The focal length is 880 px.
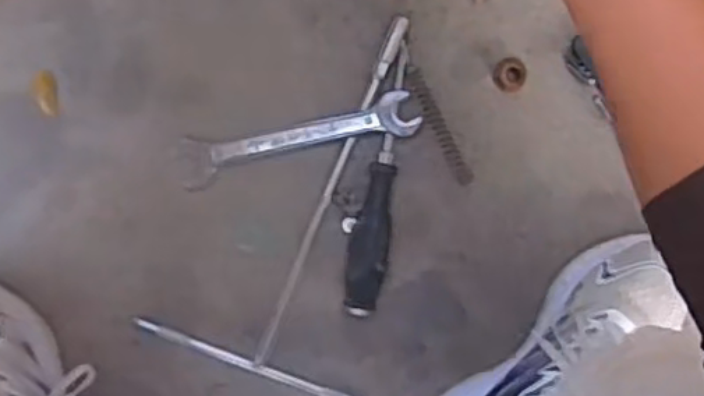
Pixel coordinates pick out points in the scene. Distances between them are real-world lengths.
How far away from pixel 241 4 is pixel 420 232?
0.221 metres

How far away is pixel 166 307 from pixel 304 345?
0.108m

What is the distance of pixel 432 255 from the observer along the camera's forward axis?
0.691 metres

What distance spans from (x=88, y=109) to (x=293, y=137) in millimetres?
152

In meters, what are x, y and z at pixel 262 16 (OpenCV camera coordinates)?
(-0.067, -0.137, 0.663)

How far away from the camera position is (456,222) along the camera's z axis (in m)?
0.688

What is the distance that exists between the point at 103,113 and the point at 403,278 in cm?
25.9

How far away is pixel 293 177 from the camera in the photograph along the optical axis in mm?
677

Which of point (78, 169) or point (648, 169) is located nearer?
point (648, 169)

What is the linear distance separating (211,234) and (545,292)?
26.5 centimetres

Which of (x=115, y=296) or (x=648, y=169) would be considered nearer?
(x=648, y=169)

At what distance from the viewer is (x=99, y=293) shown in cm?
68.4

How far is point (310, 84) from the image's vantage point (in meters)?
0.671

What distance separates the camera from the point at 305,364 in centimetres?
69.1

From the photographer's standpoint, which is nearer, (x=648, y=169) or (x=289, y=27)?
(x=648, y=169)

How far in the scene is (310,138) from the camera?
0.669m

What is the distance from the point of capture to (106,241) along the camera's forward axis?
26.81 inches

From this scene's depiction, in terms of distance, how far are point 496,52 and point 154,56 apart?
260 millimetres

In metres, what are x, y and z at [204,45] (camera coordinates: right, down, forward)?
(-0.111, -0.115, 0.668)

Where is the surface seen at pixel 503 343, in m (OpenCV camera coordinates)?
(0.121, 0.116, 0.696)

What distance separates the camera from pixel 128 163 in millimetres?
678
